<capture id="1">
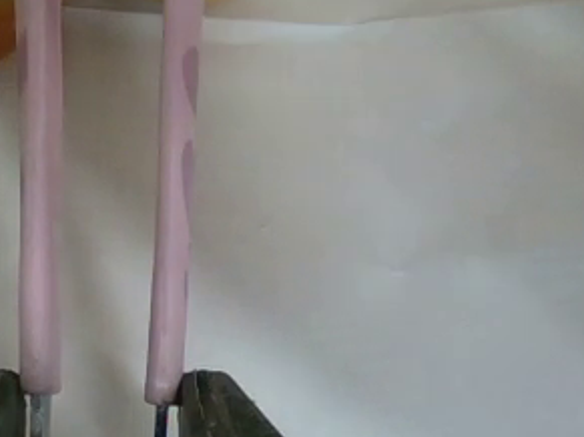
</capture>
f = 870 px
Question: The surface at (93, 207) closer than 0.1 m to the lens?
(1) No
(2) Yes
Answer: 1

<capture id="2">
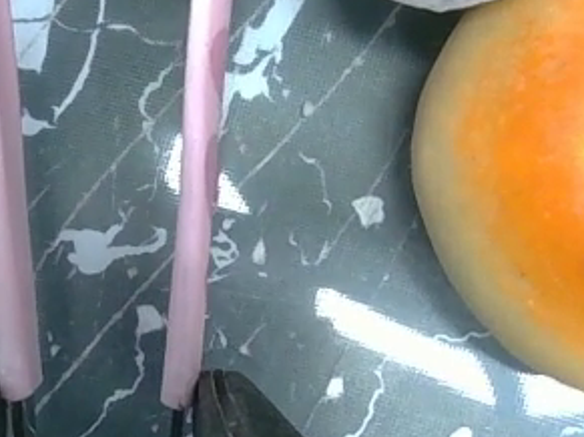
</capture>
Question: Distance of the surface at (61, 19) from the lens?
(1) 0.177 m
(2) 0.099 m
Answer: 1

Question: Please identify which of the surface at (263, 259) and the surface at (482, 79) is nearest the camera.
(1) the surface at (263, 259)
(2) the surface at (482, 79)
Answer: 2

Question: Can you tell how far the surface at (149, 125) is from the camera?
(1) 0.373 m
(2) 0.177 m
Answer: 2

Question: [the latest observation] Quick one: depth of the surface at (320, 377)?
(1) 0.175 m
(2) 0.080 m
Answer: 1

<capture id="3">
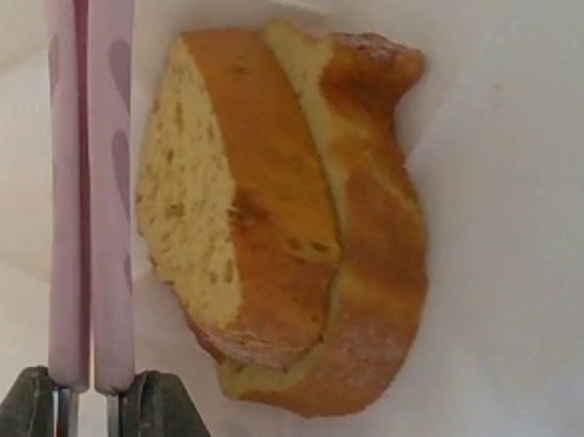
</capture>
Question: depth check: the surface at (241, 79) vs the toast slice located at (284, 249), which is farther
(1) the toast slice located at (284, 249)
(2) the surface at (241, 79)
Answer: 2

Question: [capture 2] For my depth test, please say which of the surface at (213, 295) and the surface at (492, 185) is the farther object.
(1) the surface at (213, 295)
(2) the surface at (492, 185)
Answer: 1

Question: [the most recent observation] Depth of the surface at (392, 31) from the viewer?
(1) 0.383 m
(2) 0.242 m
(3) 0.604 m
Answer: 2

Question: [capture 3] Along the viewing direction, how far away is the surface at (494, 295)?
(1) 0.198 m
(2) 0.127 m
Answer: 1

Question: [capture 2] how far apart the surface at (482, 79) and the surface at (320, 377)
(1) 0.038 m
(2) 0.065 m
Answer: 2

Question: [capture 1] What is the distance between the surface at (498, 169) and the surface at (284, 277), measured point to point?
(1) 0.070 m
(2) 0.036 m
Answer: 1

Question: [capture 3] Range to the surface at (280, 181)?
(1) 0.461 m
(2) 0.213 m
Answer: 2

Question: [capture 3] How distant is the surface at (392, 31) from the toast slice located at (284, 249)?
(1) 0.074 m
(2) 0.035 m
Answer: 1

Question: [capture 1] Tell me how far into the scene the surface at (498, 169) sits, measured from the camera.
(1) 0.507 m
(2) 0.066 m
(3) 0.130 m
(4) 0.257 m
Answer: 4

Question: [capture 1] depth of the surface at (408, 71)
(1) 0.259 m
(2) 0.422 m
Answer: 1

